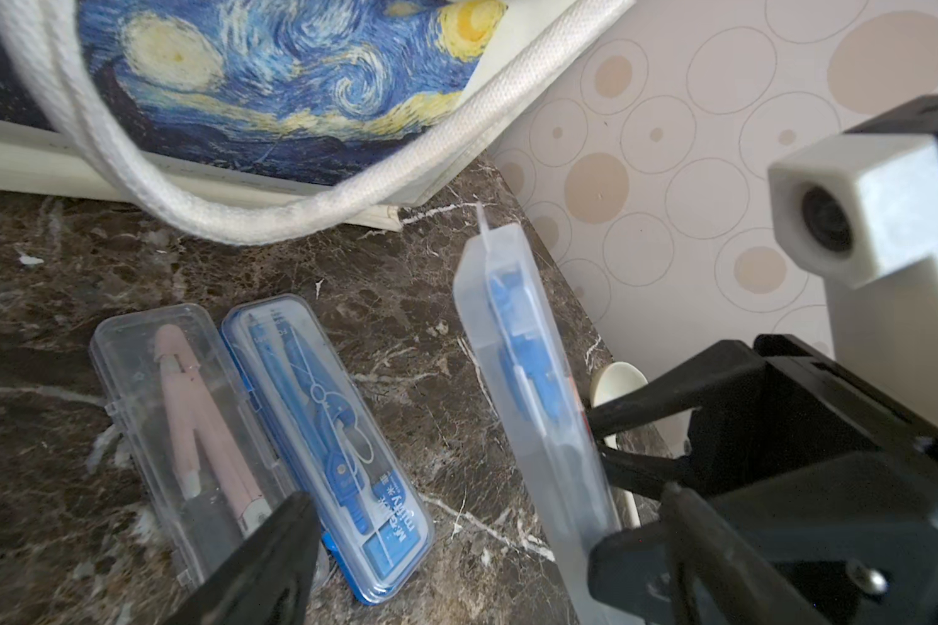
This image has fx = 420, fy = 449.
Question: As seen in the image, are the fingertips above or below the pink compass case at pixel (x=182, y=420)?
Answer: In the image, the fingertips are below the pink compass case at pixel (x=182, y=420).

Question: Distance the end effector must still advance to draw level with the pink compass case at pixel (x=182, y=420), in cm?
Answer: Estimated 7.5 centimetres.

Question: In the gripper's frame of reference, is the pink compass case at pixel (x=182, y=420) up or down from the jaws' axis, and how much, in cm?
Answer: Go 4.8 centimetres down.

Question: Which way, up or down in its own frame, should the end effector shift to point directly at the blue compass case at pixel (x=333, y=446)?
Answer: It's down.

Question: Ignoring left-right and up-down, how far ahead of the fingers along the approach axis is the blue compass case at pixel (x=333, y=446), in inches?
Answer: Looks like 3.8 inches.

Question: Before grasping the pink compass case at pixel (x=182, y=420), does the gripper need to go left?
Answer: yes

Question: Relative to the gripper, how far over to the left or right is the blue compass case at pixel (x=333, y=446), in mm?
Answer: My estimate is 80 millimetres to the left.

